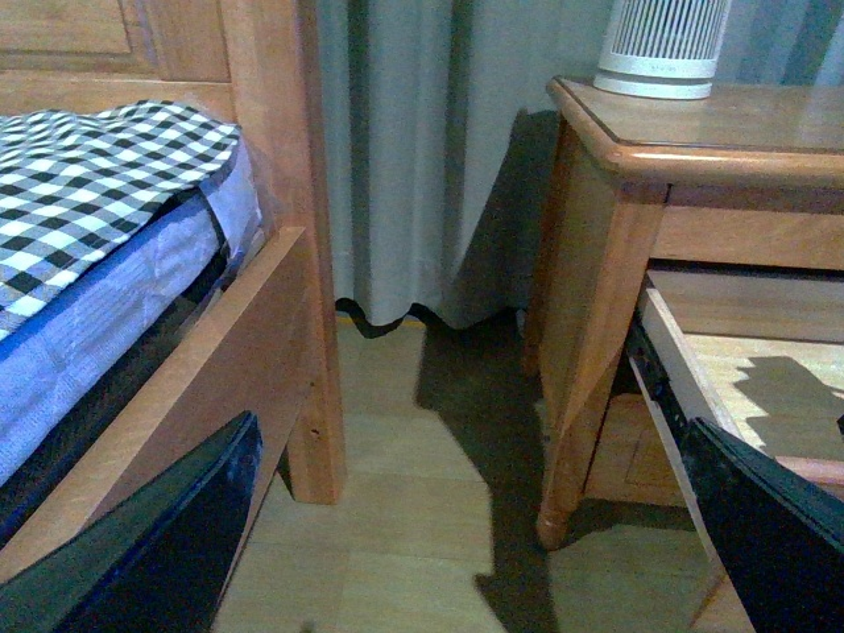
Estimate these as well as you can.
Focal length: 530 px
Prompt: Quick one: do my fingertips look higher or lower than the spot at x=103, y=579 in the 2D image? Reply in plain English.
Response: In the 2D image, the fingertips appear higher than the spot at x=103, y=579.

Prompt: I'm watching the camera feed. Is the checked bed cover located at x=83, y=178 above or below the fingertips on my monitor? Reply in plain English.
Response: The checked bed cover located at x=83, y=178 appears above the fingertips in the 2D image.

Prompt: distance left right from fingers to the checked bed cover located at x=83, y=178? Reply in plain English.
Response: Should be 8.0 inches to the left.

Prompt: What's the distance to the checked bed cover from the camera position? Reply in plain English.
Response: Around 11.8 inches.

